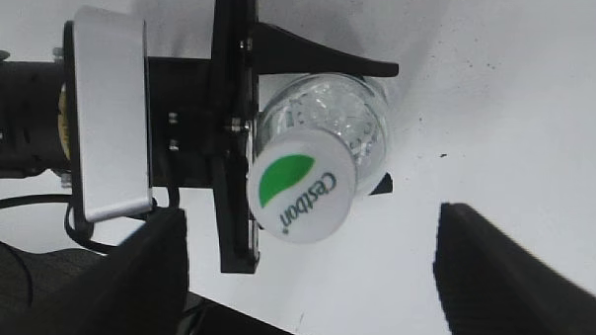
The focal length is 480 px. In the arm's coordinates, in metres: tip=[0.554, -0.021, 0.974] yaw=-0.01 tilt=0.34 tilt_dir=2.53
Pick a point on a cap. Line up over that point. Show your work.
Cap: at (301, 185)
Spot straight below the gripper: (329, 217)
Gap right in the image ≈ -0.008 m
Gap up in the image ≈ 0.010 m
Image right, in the arm's axes = (cos(yaw), sin(yaw)) = (cos(-0.01), sin(-0.01)) = (1.000, -0.010)
Image up, in the arm's axes = (-sin(yaw), cos(yaw)) = (0.010, 1.000)
Move = gap right × image right + gap up × image up = -0.008 × (1.000, -0.010) + 0.010 × (0.010, 1.000) = (-0.008, 0.010) m
Target = tip + move = (0.554, -0.021) + (-0.008, 0.010) = (0.546, -0.011) m
Length of the move = √((-0.008)² + 0.010²) = 0.013 m
Lined up before the move (within 0.02 m)? 0.013 < 0.02, so yes
